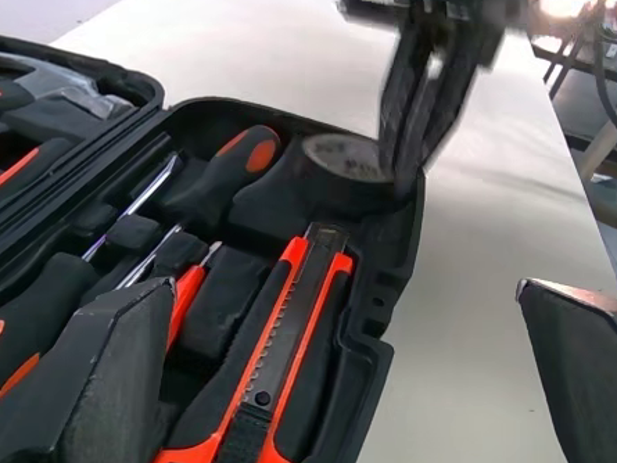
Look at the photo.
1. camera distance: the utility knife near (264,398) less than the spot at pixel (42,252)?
Yes.
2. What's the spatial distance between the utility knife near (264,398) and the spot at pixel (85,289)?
Roughly 8.3 cm.
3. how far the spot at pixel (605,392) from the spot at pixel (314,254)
Roughly 16.1 cm.
